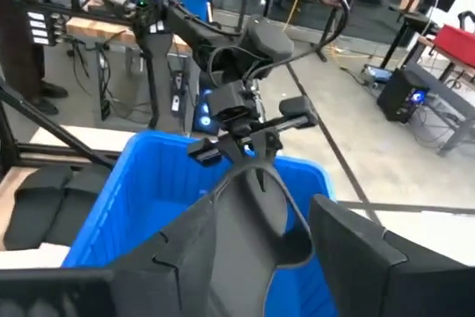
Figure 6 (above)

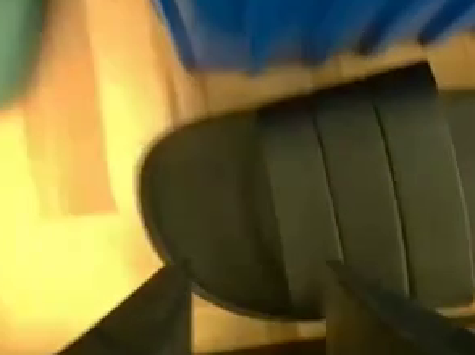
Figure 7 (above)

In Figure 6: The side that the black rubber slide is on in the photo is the left.
